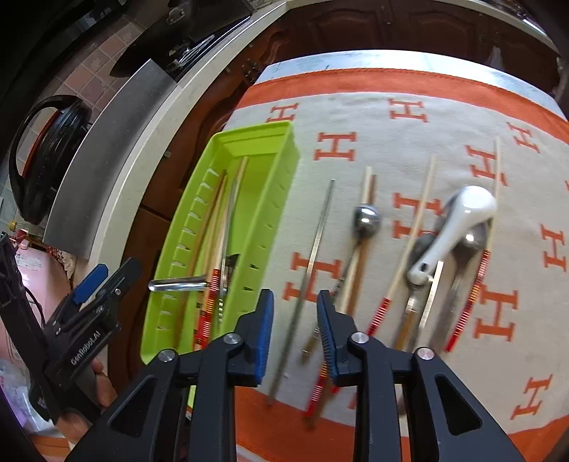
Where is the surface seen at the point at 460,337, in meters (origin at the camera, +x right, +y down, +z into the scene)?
(0.135, 0.076, 0.127)

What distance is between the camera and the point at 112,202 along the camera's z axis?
22.1 cm

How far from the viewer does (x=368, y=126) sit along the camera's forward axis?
218 millimetres

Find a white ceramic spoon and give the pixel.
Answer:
(458,220)

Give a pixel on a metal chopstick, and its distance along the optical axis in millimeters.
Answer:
(316, 242), 200 millimeters

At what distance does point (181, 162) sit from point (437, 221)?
1.248ft

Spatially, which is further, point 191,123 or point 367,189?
point 191,123

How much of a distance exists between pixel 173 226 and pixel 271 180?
12.9 centimetres

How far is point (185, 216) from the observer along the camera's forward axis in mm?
233

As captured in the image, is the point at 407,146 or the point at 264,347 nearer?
the point at 264,347

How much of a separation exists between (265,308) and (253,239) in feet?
0.286

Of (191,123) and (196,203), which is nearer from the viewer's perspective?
(196,203)

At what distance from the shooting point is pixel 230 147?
263 mm

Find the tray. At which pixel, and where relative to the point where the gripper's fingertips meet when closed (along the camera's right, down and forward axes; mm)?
(284, 166), offset (-11, -113, 78)

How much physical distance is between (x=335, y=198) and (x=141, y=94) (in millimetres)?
369

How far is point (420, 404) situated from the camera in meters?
0.048

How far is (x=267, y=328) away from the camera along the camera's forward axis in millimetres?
94

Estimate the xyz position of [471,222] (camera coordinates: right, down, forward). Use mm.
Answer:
(142, -18, 132)

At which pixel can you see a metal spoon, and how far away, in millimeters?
(366, 220), 178 millimeters

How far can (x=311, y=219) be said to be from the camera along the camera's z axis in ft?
0.689

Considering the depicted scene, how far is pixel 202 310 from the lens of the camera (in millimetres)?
206
